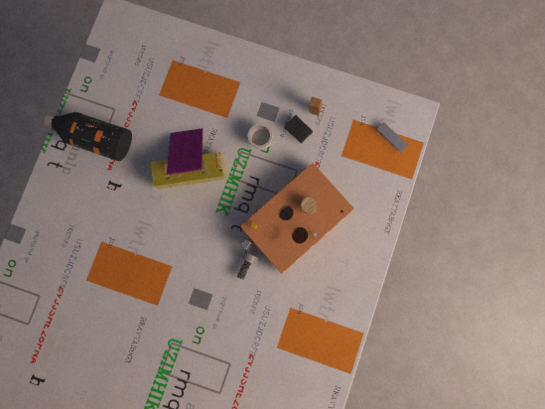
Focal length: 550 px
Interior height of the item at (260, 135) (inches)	1
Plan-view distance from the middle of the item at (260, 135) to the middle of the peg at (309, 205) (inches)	7
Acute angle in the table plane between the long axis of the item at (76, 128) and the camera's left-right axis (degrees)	19
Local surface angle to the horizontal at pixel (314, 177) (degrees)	0
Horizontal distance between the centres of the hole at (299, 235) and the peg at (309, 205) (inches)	2
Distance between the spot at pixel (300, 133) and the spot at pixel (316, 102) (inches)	3
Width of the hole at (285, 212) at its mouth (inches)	1
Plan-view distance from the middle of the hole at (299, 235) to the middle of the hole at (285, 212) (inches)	2
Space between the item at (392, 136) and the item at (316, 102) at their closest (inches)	5
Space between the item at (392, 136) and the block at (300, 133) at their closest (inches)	5
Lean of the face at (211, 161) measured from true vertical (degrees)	90
